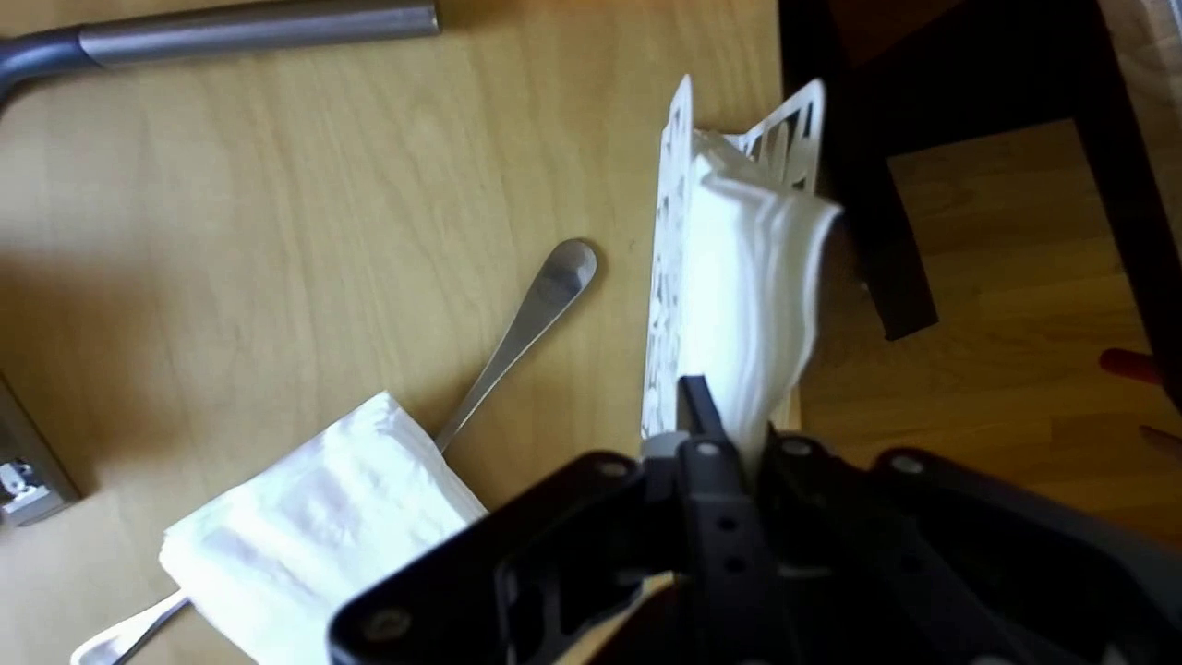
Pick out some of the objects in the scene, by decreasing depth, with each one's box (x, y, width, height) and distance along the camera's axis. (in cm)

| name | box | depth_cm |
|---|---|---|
| red object | [1099, 348, 63, 37] | 49.9 |
| black chair | [780, 0, 402, 410] | 48.9 |
| white napkin | [160, 393, 325, 272] | 35.4 |
| silver metal utensil | [435, 239, 162, 213] | 34.1 |
| white napkin | [642, 77, 198, 399] | 14.9 |

